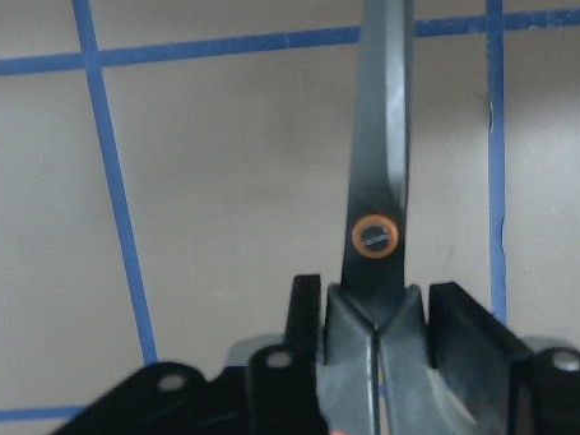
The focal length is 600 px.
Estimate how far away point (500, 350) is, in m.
0.112
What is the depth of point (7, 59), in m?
0.324
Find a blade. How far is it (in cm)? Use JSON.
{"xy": [379, 162], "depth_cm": 13.5}
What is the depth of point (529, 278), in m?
0.365
